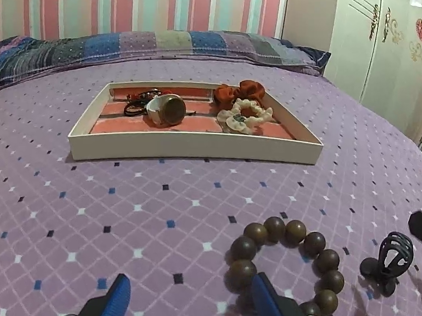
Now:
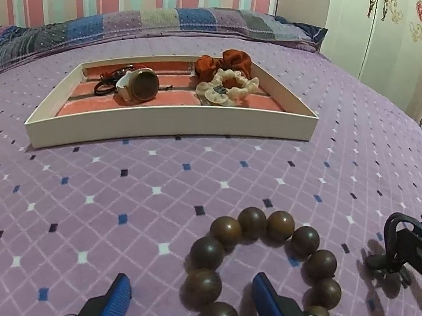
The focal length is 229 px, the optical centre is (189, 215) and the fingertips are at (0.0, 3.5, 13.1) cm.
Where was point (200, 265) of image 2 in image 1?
[240, 257]
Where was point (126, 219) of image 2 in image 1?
[173, 224]
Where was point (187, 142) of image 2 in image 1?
[215, 164]
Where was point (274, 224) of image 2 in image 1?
[291, 229]
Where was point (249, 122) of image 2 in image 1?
[265, 148]
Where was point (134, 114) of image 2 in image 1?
[169, 138]
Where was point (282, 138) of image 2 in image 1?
[293, 163]
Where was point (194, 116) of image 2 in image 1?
[220, 142]
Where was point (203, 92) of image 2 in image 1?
[225, 120]
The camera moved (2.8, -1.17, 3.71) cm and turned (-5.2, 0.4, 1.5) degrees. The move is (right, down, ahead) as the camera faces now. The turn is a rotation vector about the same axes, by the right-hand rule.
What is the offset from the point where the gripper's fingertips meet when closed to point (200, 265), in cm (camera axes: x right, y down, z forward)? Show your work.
Same point in image 1: (240, 257)
Lens distortion: small
With the camera's turn undone = (240, 257) rotated by (5.2, -0.4, -1.5) degrees = (239, 234)
Shift in x = 239 - 200 = 39 px
Pixels from centre = 239 - 189 = 50 px
Depth = (focal length * move right - pixels from centre * move ahead) / shift = (229 * 2.8 - 50 * 3.71) / 39 = (641.2 - 185.5) / 39 = 455.7 / 39 = 11.7 cm
Right of the camera = (x - centre x) * depth / focal length = (200 - 189) * 11.7 / 229 = 0.6 cm
Down from the camera = (y - centre y) * depth / focal length = (265 - 215) * 11.7 / 229 = 2.6 cm
Offset = (right, down, depth) - fingertips = (0.6, 2.6, 11.7) - (0.0, 3.5, 13.1) = (0.6, -0.9, -1.4) cm
Between the fingers? maybe
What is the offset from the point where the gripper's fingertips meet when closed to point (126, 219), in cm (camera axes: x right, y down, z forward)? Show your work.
Same point in image 1: (173, 224)
Lens distortion: small
With the camera's turn undone = (173, 224) rotated by (5.2, -0.4, -1.5) degrees = (171, 204)
Shift in x = 171 - 126 = 45 px
Pixels from centre = 171 - 189 = -18 px
Depth = (focal length * move right - pixels from centre * move ahead) / shift = (229 * 2.8 - (-18) * 3.71) / 45 = (641.2 - (-66.78)) / 45 = 707.98 / 45 = 15.7 cm
Right of the camera ≈ -4.5 cm
Down from the camera ≈ 0.3 cm
Offset = (right, down, depth) - fingertips = (-4.5, 0.3, 15.7) - (0.0, 3.5, 13.1) = (-4.5, -3.2, 2.6) cm
Between the fingers? no
